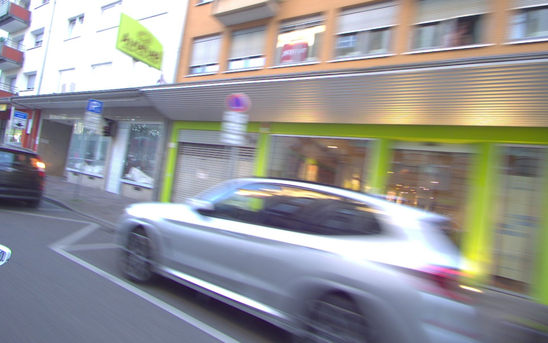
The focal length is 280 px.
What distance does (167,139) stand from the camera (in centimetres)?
1109

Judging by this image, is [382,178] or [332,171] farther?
[332,171]

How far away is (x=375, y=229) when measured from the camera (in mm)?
2862

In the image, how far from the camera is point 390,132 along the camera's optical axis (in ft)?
22.8

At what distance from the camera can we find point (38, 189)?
7454 mm

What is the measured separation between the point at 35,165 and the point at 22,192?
77 centimetres

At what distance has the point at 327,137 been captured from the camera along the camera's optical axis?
7.80 meters

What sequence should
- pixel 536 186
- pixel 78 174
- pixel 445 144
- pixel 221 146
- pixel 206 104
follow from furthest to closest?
pixel 78 174, pixel 221 146, pixel 206 104, pixel 445 144, pixel 536 186

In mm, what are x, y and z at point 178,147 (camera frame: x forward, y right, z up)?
(10940, -3742, 1186)

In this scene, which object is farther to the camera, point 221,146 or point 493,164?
point 221,146

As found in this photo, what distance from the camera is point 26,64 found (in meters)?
19.0

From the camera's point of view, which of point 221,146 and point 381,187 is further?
point 221,146

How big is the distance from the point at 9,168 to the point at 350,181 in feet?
46.1

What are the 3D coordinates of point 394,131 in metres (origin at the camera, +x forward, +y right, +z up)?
(6.90, 2.93, 1.11)

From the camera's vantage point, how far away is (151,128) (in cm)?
1294

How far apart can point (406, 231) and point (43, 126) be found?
21.8 metres

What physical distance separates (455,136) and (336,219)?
5221mm

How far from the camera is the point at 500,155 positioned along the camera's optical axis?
5867mm

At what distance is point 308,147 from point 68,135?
16.9m

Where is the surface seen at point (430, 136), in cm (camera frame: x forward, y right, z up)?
(652, 359, 95)

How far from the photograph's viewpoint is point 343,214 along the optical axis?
2.71 metres

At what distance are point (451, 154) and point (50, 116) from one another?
20441mm

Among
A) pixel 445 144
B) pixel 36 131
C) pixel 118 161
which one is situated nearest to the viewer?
pixel 445 144
